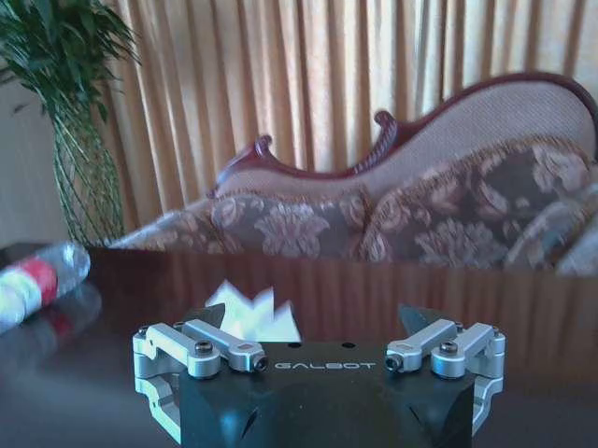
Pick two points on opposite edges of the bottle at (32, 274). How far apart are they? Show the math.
Physical size ≈ 6.7 cm
Edges: (22, 259), (50, 302)
Size in the image = √((50 − 22)² + (302 − 259)²) = 51 px
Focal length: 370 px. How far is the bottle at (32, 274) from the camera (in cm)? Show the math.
Distance from the camera = focal length × physical size / size in the image = 370 × 6.7 / 51 = 48.6 cm
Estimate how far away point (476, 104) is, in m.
1.44
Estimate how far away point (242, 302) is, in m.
0.40
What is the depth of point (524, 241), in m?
1.05
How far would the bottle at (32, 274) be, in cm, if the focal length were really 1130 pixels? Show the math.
Distance from the camera = focal length × physical size / size in the image = 1130 × 6.7 / 51 = 148.5 cm
